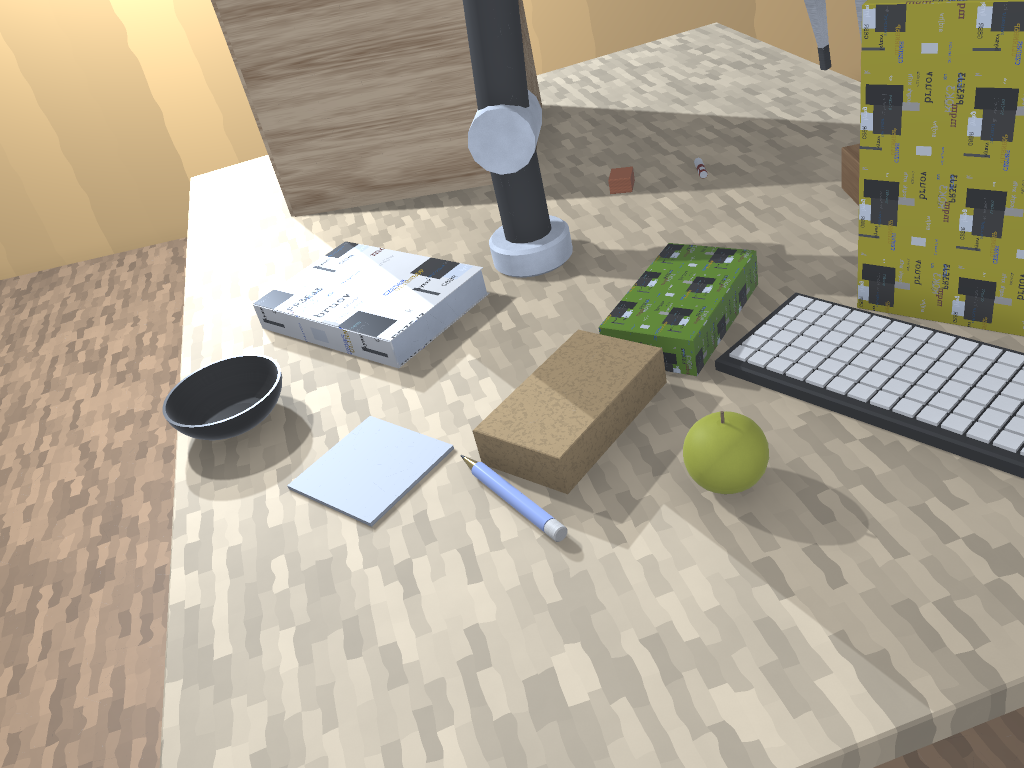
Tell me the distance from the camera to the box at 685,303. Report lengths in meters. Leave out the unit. 0.855
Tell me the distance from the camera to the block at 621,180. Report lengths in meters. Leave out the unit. 1.162
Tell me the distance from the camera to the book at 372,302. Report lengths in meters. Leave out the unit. 0.996
